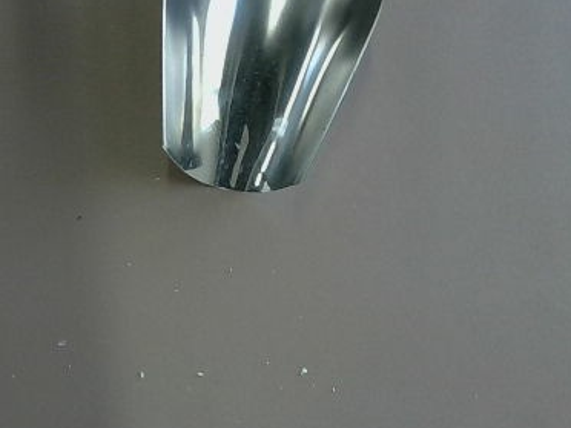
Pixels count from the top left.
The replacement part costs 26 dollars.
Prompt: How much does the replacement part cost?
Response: The replacement part costs 26 dollars.

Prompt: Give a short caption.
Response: Shiny metal scoop above scattered crumbs

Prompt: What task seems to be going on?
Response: It looks like small crumbs on a flat surface are being scooped up.

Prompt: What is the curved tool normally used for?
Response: Scooping up loose material

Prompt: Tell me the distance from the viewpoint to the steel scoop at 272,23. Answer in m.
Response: 0.322

